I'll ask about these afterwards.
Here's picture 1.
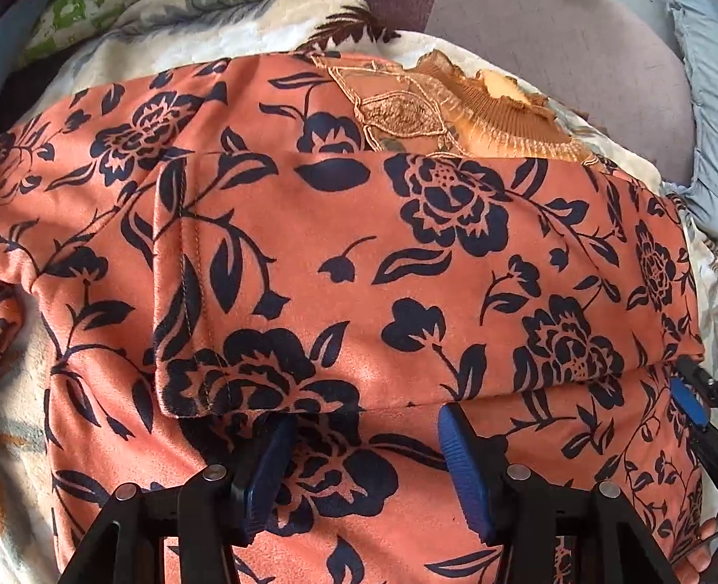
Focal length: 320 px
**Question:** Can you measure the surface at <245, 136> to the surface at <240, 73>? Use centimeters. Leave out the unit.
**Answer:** 5.5

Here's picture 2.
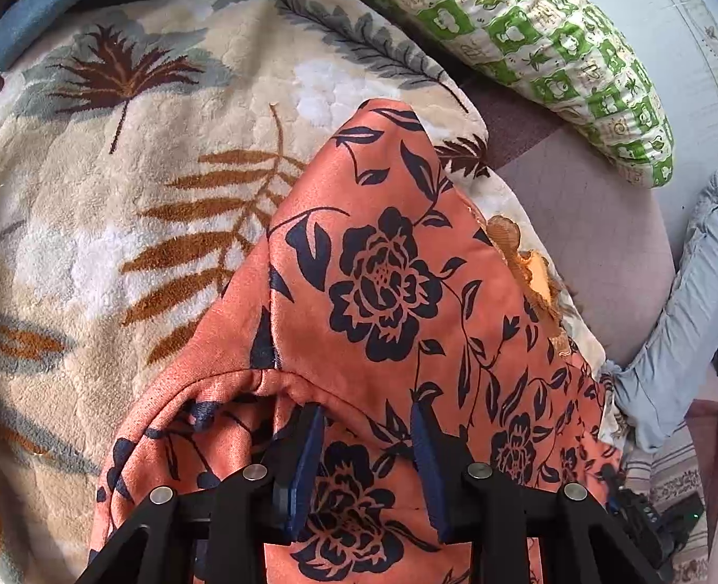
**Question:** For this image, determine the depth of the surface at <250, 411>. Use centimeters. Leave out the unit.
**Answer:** 11.1

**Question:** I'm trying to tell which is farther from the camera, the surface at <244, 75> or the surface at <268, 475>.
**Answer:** surface at <244, 75>

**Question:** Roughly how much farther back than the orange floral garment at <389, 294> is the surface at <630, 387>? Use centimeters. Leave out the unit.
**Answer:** 22.2

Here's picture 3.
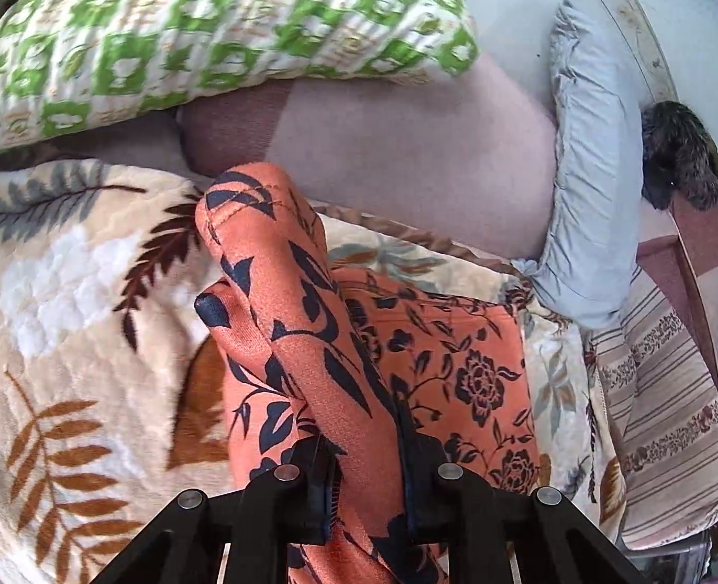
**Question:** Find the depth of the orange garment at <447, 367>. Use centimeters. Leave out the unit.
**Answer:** 25.6

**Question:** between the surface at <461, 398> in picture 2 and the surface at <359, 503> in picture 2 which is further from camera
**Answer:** surface at <461, 398> in picture 2

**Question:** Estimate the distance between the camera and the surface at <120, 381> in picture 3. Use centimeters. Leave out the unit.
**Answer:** 18.7

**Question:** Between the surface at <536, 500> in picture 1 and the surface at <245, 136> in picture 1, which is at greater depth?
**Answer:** surface at <245, 136> in picture 1

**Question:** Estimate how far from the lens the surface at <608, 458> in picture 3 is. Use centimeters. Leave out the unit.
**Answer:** 35.9

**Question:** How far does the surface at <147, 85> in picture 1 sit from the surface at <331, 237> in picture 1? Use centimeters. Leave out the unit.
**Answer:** 17.6

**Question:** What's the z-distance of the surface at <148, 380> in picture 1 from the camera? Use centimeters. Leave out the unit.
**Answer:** 9.5

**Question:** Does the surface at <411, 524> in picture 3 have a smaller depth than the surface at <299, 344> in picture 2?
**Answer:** Yes

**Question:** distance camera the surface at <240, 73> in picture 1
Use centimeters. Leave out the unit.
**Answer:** 14.8

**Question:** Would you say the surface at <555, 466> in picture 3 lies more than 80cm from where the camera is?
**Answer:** No

